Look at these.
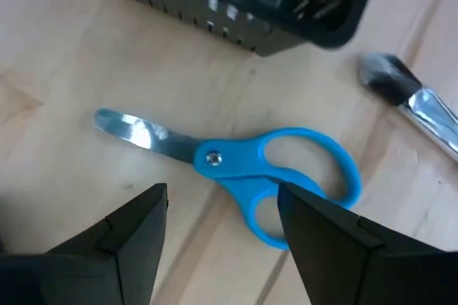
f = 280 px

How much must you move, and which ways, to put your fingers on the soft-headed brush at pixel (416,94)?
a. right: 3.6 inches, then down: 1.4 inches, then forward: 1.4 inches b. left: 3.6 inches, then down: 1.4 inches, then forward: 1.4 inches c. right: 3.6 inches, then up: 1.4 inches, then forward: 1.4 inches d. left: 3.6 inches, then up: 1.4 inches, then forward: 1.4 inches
c
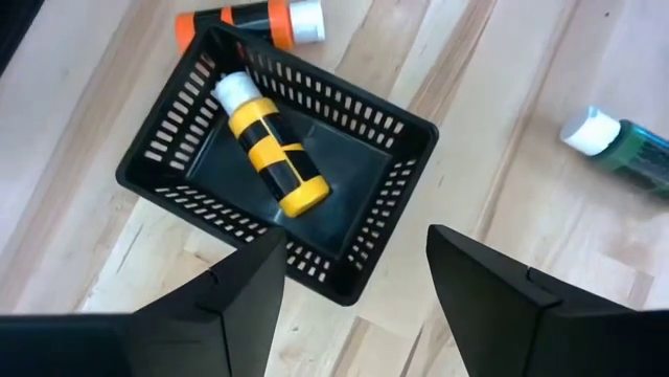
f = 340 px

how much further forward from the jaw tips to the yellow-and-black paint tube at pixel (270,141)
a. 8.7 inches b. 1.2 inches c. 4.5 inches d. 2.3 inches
c
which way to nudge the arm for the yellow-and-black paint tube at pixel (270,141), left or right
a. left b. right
a
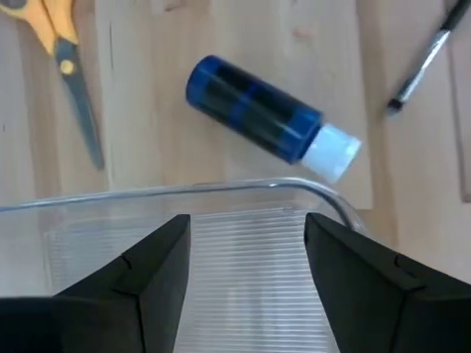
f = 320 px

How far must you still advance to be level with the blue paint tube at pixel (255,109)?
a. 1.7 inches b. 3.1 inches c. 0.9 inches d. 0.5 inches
b
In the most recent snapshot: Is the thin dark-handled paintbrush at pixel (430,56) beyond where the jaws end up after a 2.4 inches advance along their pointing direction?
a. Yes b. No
a
